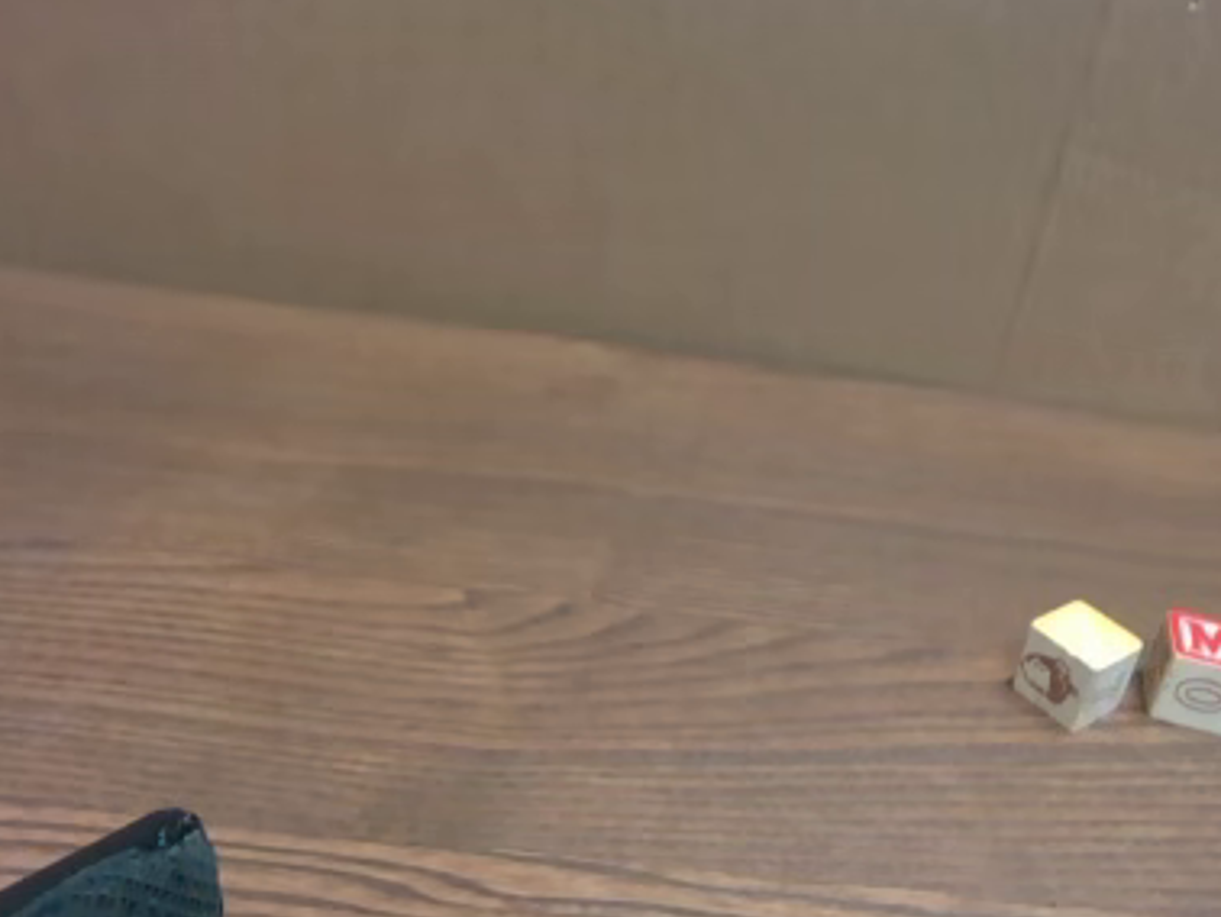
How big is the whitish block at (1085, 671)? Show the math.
Real span ≈ 4.1 cm
Edge pixels: (1030, 632), (1122, 698)
Span in the image = √((1122 - 1030)² + (698 - 632)²) = 113 px
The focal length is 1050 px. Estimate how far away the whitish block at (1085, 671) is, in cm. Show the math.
Distance from the camera = focal length · real span / span in the image = 1050 · 4.1 / 113 = 38.1 cm
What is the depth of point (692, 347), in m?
0.63
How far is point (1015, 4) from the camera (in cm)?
53.0
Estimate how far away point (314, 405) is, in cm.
50.1
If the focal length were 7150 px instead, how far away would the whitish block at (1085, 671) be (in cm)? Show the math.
Distance from the camera = focal length · real span / span in the image = 7150 · 4.1 / 113 = 259.4 cm
